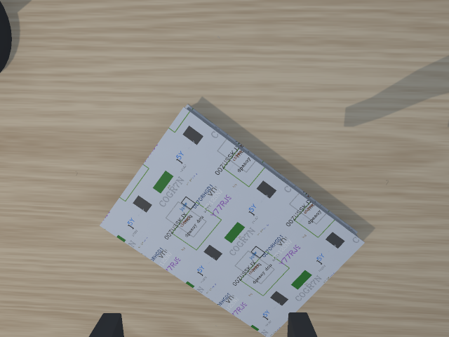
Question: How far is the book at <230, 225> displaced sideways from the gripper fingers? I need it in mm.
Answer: 10 to the right

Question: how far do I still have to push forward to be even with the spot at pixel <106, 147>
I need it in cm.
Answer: 18.7

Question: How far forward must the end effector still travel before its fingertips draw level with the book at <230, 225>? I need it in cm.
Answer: 16.2

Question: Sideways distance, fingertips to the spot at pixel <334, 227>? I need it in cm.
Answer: 9.7 to the right

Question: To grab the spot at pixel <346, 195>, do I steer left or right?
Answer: right

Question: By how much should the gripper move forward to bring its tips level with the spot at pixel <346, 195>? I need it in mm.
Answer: 178

